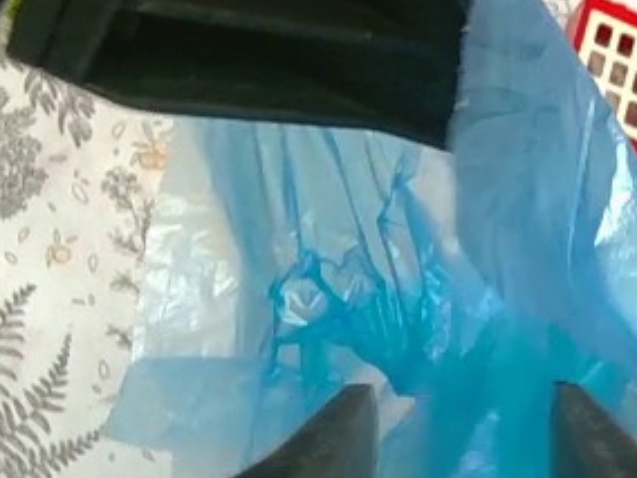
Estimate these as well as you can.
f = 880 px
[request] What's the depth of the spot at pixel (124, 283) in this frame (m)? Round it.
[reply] 0.43m from the camera.
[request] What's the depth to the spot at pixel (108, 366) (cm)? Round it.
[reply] 41cm.
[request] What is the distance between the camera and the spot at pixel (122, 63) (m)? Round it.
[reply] Maybe 0.13m.
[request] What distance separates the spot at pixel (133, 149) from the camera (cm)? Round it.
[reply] 46cm or so.
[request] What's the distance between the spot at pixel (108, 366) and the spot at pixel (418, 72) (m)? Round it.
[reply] Around 0.31m, point to point.
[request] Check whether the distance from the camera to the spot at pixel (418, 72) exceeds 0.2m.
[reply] no
